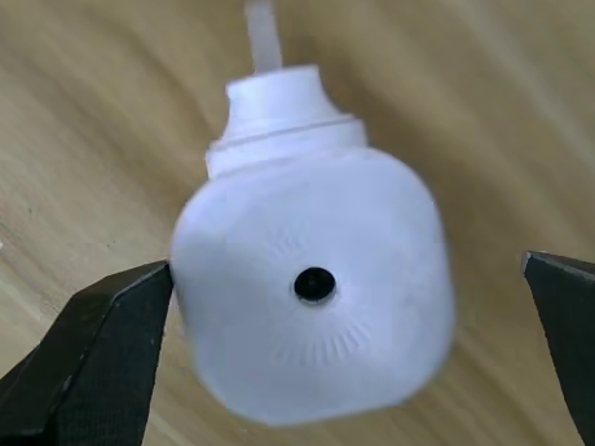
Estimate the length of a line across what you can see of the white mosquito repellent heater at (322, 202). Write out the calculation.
True size ~ 4.8 cm
Edges: (174, 233), (420, 182)
Size in pixels = sqrt((420 - 174)**2 + (233 - 182)**2) = 251 px
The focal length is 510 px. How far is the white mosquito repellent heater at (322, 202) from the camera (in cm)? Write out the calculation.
Distance from the camera = focal length * true size / size in pixels = 510 * 4.8 / 251 = 9.8 cm
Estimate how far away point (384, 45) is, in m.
0.129
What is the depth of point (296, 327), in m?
0.096
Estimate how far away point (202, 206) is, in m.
0.094
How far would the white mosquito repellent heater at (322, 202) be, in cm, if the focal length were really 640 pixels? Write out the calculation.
Distance from the camera = focal length * true size / size in pixels = 640 * 4.8 / 251 = 12.2 cm
